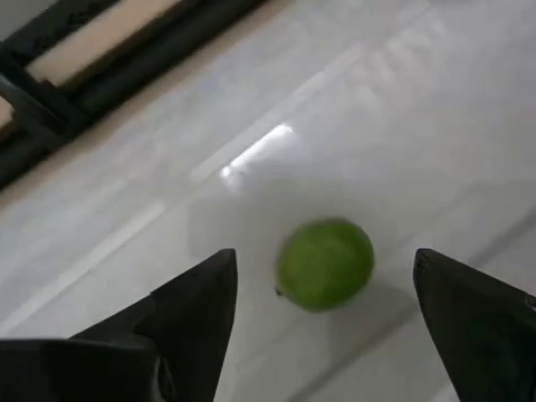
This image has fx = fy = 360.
1. For this frame, decide whether the end effector is aligned with the lime at (324,265) to within 0.9 inches.
nope
2. What's the camera depth reading for the lime at (324,265)?
7.0 inches
